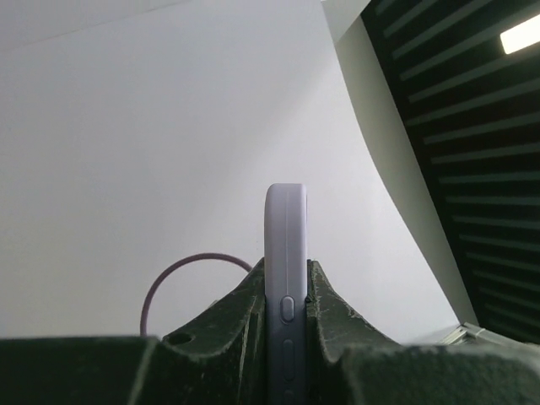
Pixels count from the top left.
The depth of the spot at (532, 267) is 2.11 meters.
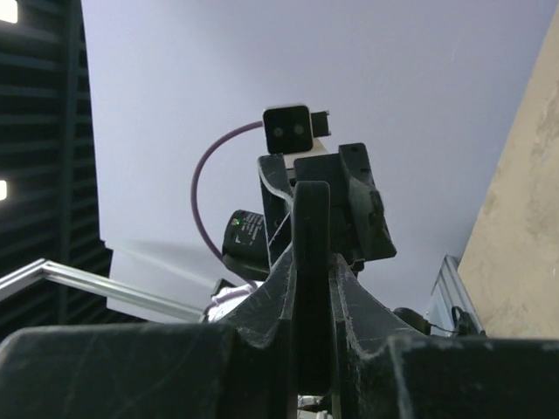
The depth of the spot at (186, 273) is 1.08 meters.
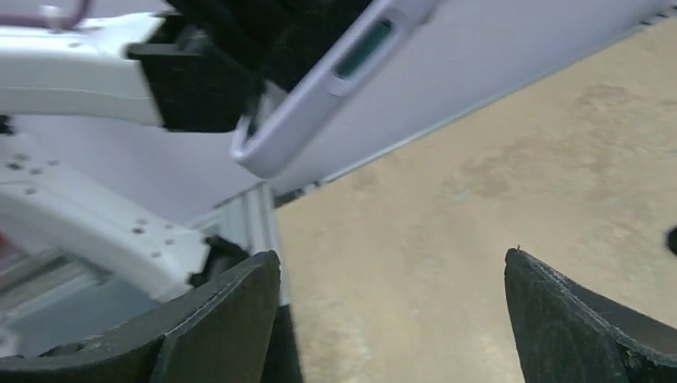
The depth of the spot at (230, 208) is 0.80 meters.
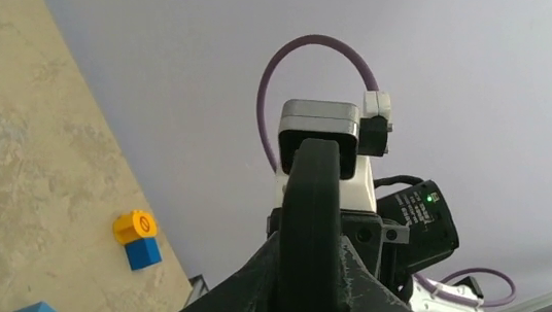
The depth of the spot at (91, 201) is 0.62 meters.
